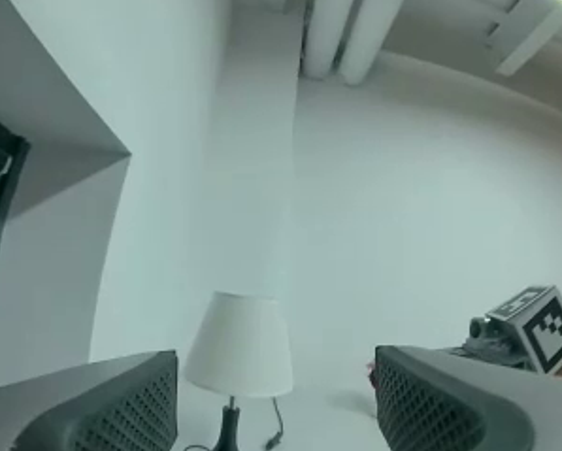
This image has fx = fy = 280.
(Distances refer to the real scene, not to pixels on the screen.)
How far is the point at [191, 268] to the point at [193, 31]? 862 mm
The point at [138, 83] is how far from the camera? 501 mm
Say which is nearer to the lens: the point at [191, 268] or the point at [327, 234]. the point at [191, 268]
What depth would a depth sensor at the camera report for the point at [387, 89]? 1549 mm
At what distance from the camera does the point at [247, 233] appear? 1149 mm
